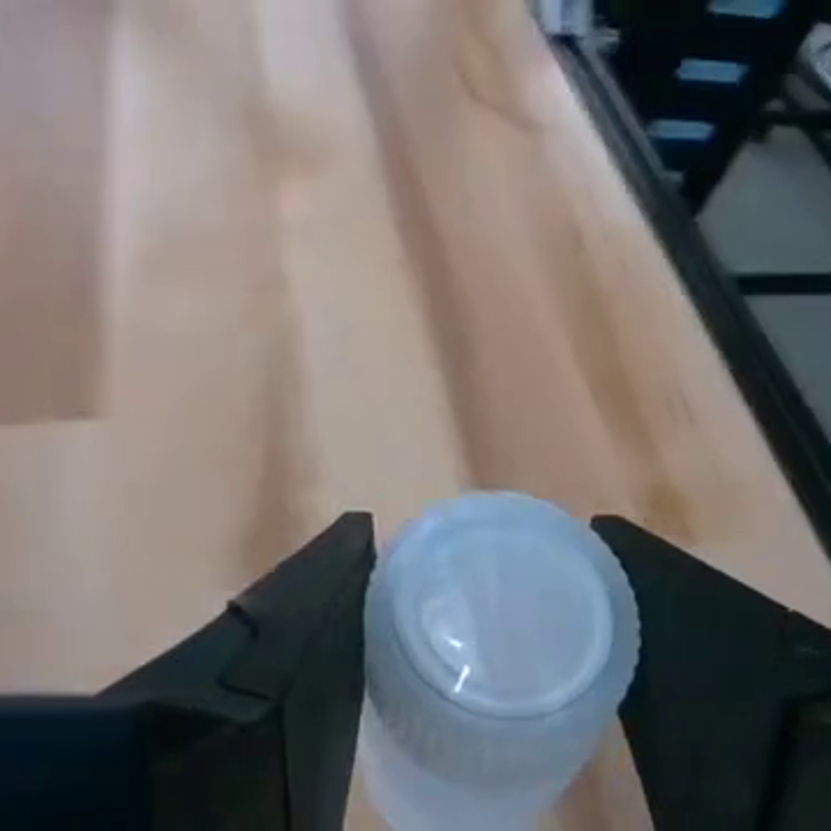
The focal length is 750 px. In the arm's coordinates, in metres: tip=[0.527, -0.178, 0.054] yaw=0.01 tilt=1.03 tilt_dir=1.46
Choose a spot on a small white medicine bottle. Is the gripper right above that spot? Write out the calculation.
Small white medicine bottle: pixel (497, 672)
Spot straight below the gripper: (496, 552)
Gap right in the image ≈ -0.004 m
Gap up in the image ≈ -0.022 m
Image right, in the arm's axes = (cos(yaw), sin(yaw)) = (cos(0.01), sin(0.01)) = (1.000, 0.010)
Image up, in the arm's axes = (-sin(yaw), cos(yaw)) = (-0.010, 1.000)
Move = gap right × image right + gap up × image up = -0.004 × (1.000, 0.010) + (-0.022) × (-0.010, 1.000) = (-0.004, -0.022) m
New position = tip + move = (0.527, -0.178) + (-0.004, -0.022) = (0.523, -0.200) m
Length of the move = √((-0.004)² + (-0.022)²) = 0.022 m
Lined up (within 0.02 m)? 0.022 ≥ 0.02, so no
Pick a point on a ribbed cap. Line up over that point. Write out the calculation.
Ribbed cap: pixel (395, 659)
Spot straight below the gripper: (496, 552)
Gap right in the image ≈ -0.015 m
Gap up in the image ≈ -0.020 m
Image right, in the arm's axes = (cos(yaw), sin(yaw)) = (cos(0.01), sin(0.01)) = (1.000, 0.010)
Image up, in the arm's axes = (-sin(yaw), cos(yaw)) = (-0.010, 1.000)
Move = gap right × image right + gap up × image up = -0.015 × (1.000, 0.010) + (-0.020) × (-0.010, 1.000) = (-0.015, -0.020) m
New position = tip + move = (0.527, -0.178) + (-0.015, -0.020) = (0.512, -0.198) m
Length of the move = √((-0.015)² + (-0.020)²) = 0.025 m
Lined up before the move (within 0.02 m)? 0.025 ≥ 0.02, so no
